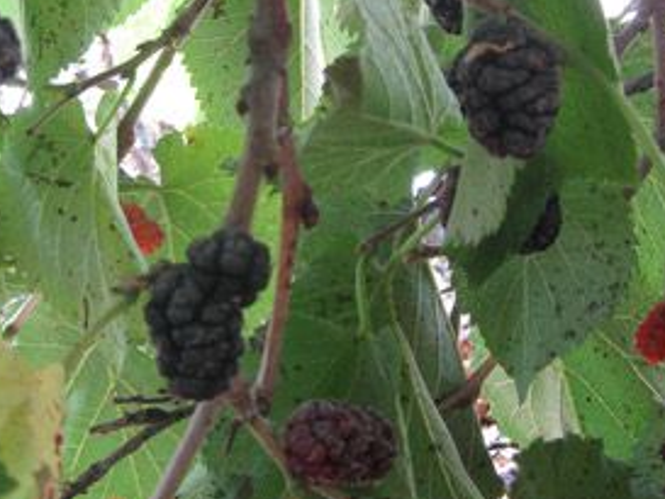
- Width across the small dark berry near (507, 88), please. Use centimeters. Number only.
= 1.9
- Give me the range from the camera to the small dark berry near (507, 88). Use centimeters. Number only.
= 43.2
